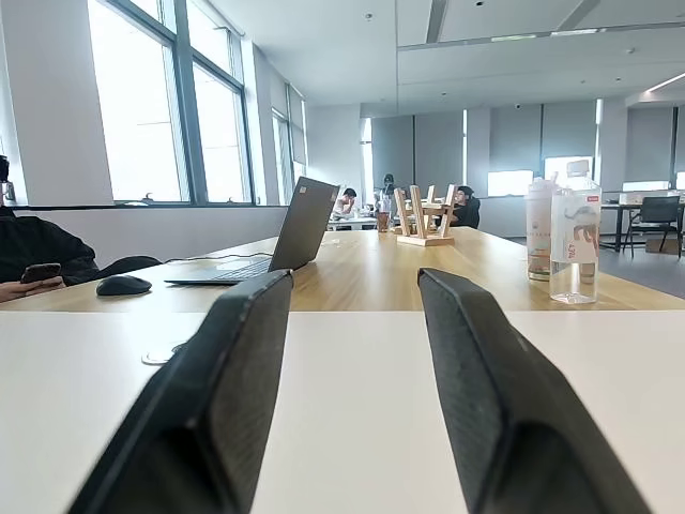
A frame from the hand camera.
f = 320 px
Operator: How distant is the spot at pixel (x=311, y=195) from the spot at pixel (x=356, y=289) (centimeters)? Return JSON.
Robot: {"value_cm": 29.3}
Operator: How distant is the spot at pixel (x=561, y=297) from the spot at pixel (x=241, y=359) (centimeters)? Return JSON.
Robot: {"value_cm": 56.5}
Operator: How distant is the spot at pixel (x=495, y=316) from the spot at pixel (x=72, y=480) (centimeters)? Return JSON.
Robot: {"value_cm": 25.8}
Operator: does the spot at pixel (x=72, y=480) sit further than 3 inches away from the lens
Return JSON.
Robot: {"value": true}
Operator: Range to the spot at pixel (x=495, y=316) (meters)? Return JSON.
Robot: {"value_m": 0.067}
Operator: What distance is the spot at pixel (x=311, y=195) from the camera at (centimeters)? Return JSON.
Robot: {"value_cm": 82.6}
